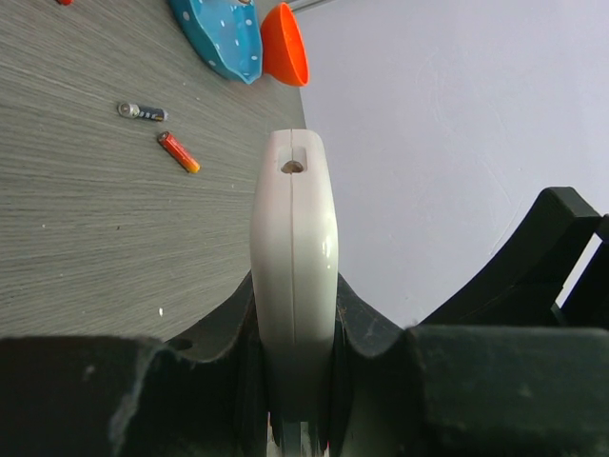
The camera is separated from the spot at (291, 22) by 54.7 cm.
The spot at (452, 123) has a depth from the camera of 71.0 cm.
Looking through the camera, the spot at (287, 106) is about 64.9 cm away.
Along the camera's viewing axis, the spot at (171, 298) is 26.6 cm out.
